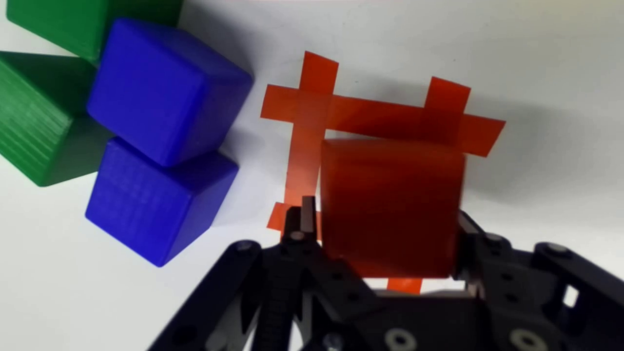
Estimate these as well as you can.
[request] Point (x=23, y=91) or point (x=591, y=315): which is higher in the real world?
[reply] point (x=591, y=315)
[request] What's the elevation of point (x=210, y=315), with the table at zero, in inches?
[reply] around 4.4 inches
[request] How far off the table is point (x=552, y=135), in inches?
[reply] around 0.0 inches
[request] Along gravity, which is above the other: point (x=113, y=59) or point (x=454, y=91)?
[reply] point (x=113, y=59)
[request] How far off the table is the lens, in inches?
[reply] around 6.9 inches
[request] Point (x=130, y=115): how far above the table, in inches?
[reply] around 2.0 inches
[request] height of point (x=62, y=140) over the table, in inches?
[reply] around 1.9 inches
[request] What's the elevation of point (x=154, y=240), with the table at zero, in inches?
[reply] around 2.0 inches
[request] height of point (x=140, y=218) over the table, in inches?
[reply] around 2.0 inches
